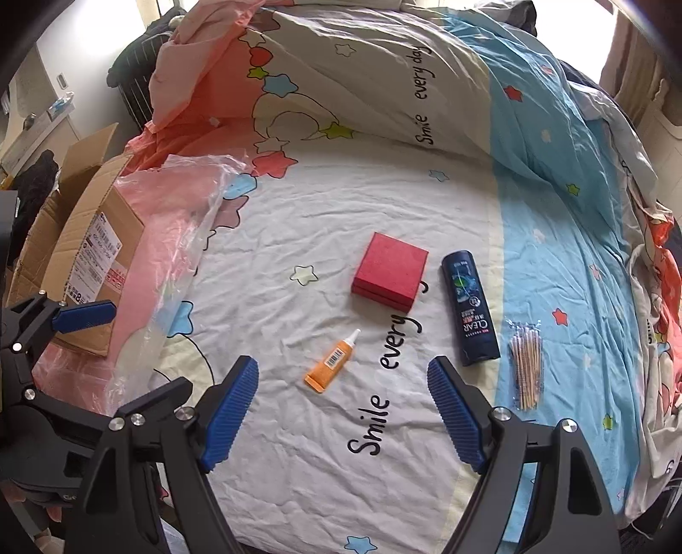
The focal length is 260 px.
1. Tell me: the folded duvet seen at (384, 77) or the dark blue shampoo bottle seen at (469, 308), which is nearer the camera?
the dark blue shampoo bottle
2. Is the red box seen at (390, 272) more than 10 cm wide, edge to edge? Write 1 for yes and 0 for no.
0
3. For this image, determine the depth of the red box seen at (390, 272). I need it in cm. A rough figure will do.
approx. 27 cm
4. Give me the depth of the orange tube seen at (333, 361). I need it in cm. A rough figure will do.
approx. 26 cm
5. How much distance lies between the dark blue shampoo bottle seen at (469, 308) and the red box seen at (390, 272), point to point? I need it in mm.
approx. 98 mm
